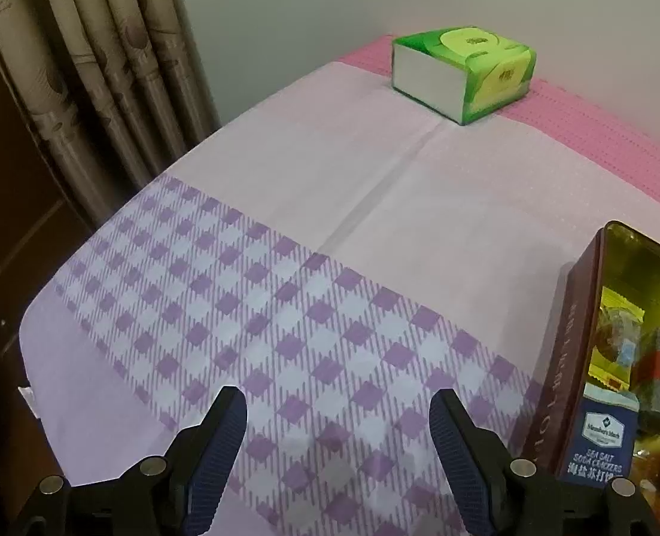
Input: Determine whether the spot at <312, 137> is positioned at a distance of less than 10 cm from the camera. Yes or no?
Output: No.
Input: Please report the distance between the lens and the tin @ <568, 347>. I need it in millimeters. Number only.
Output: 156
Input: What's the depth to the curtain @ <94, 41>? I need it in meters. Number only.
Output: 0.536
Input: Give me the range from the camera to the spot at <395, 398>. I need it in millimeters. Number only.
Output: 170
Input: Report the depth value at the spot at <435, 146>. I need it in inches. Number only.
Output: 11.3
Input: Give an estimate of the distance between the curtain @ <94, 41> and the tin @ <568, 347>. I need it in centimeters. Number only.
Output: 87.8
